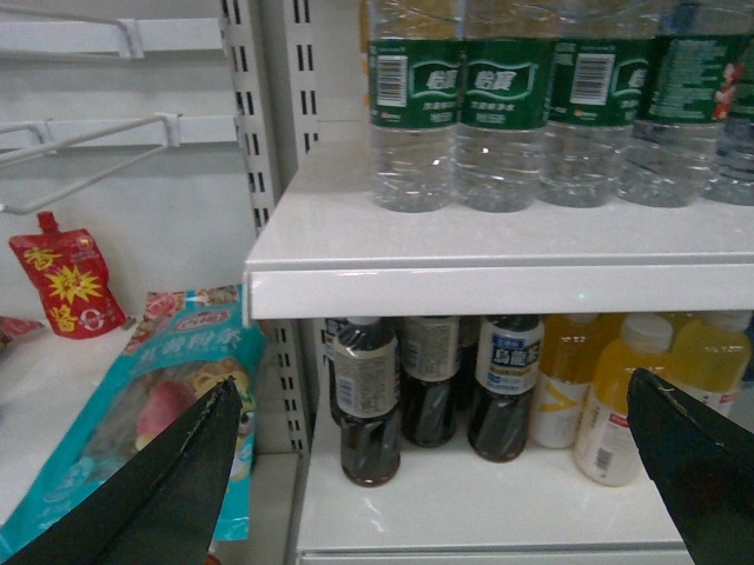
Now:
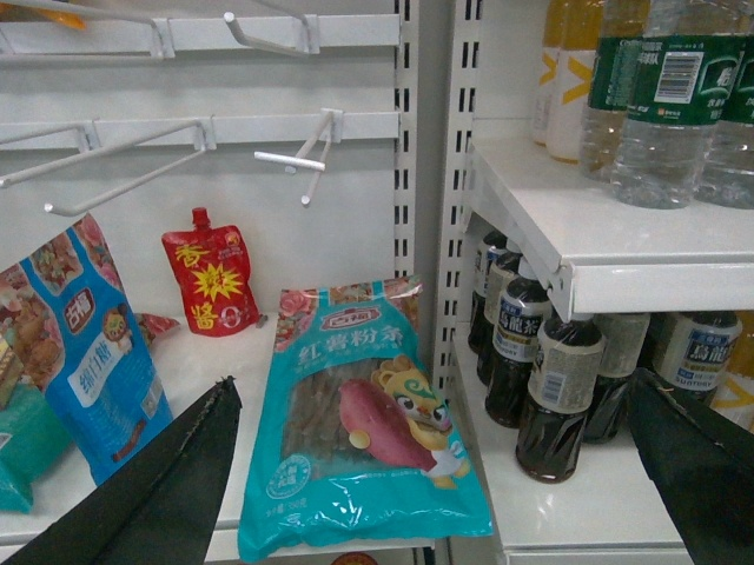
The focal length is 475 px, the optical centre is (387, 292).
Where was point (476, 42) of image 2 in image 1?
[309, 45]
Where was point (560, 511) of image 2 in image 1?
[369, 515]
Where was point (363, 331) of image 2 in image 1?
[203, 334]
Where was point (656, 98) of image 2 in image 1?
[379, 101]
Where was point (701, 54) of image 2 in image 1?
[405, 58]
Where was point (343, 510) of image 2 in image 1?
hidden
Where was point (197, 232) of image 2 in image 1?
[45, 236]
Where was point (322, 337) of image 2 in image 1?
[165, 339]
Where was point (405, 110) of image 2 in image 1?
[250, 113]
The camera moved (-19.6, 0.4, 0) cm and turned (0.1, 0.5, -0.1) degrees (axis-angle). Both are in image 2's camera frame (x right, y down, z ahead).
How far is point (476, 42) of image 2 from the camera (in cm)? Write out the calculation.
Same point in image 1: (309, 45)
Lens distortion: small
Without the rotation = (309, 45) rotated by (-0.1, -0.5, 0.1) degrees = (305, 46)
Disparity in x = 305 − 476 = -171 px
Pixels from centre = 305 − 387 = -82 px
Depth = (focal length × move right − pixels from centre × move ahead) / disparity = (475 × (-19.6) − (-82) × 0) / (-171) = (-9310 − 0) / (-171) = -9310 / (-171) = 54.4 cm
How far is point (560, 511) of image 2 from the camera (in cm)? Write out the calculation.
Same point in image 1: (369, 515)
Lens distortion: small
Without the rotation = (369, 515) rotated by (-0.1, -0.5, 0.1) degrees = (364, 516)
Disparity in x = 364 − 560 = -196 px
Pixels from centre = 364 − 387 = -23 px
Depth = (focal length × move right − pixels from centre × move ahead) / disparity = (475 × (-19.6) − (-23) × 0) / (-196) = (-9310 − 0) / (-196) = -9310 / (-196) = 47.5 cm
